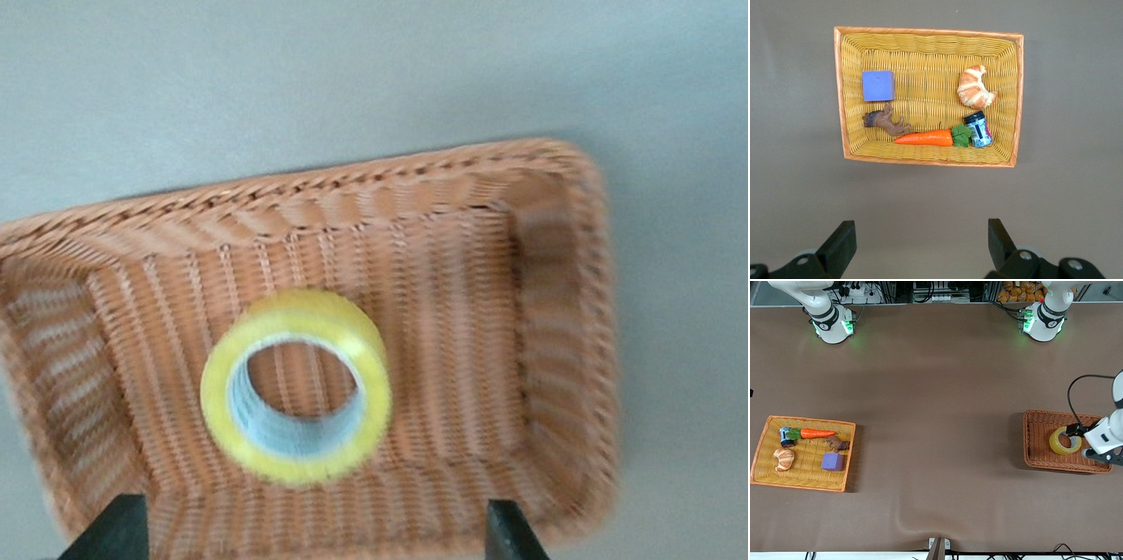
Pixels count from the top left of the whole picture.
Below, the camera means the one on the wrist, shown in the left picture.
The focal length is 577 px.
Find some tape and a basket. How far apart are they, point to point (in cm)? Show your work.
Tape: pixel (299, 386), depth: about 39.0 cm
Basket: pixel (530, 249), depth: about 34.6 cm
Gap in the image plane: about 16.8 cm
Depth gap = 39.0 - 34.6 = 4.4 cm
Distance = sqrt(gap in the image plane^2 + depth gap^2) = sqrt(16.8^2 + 4.4^2) = 17.4 cm
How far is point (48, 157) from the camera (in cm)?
35.2
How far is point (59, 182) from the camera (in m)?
0.356
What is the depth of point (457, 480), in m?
0.393
